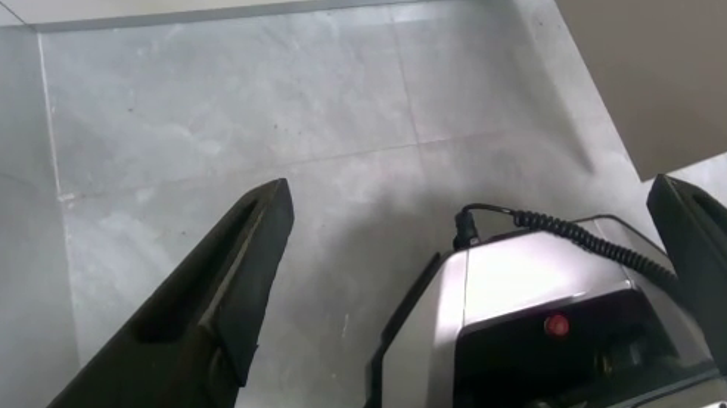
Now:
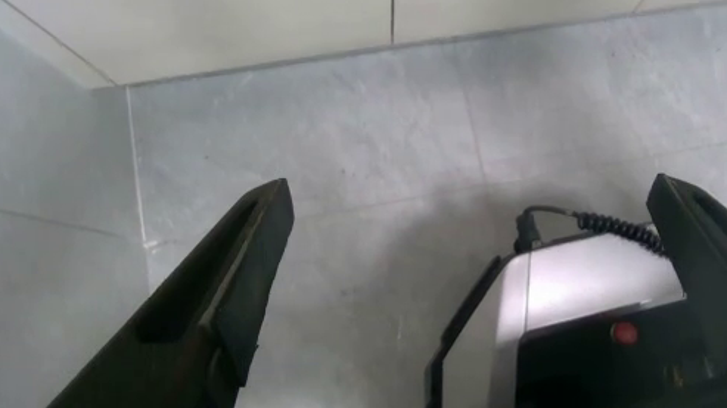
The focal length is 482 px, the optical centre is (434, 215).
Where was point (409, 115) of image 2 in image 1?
[343, 74]
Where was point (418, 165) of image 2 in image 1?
[352, 123]
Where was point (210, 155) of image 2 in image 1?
[134, 107]
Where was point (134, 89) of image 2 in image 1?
[48, 34]
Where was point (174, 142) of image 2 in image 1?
[94, 92]
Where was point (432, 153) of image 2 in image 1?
[366, 112]
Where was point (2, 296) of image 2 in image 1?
out of view
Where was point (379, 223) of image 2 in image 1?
[313, 178]
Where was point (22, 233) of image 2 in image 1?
out of view
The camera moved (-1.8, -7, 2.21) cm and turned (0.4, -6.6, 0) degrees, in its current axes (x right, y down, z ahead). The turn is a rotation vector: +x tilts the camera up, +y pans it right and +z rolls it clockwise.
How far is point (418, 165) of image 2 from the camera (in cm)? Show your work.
Match in image 1: (352, 123)
Lens distortion: small
Corrected for the turn = (352, 123) rotated by (-0.4, 6.6, 0) degrees = (408, 128)
Shift in y = 128 - 165 = -37 px
Pixels from centre = 128 - 215 = -87 px
Depth = (focal length × move down - pixels from centre × move ahead) / shift = (482 × (-7) - (-87) × 2.21) / (-37) = (-3374 - (-192.27)) / (-37) = -3181.73 / (-37) = 86.0 cm
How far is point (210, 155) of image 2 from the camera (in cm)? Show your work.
Match in image 1: (134, 107)
Lens distortion: small
Corrected for the turn = (134, 107) rotated by (-0.4, 6.6, 0) degrees = (207, 117)
Shift in y = 117 - 155 = -38 px
Pixels from centre = 117 - 215 = -98 px
Depth = (focal length × move down - pixels from centre × move ahead) / shift = (482 × (-7) - (-98) × 2.21) / (-38) = (-3374 - (-216.58)) / (-38) = -3157.42 / (-38) = 83.1 cm
